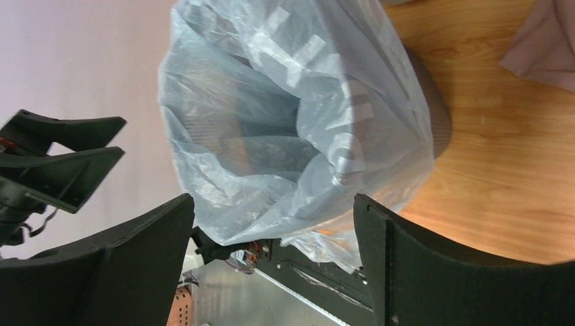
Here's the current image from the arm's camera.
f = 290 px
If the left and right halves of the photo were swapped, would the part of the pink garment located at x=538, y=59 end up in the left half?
Yes
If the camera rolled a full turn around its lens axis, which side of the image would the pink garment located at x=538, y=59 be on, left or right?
Right
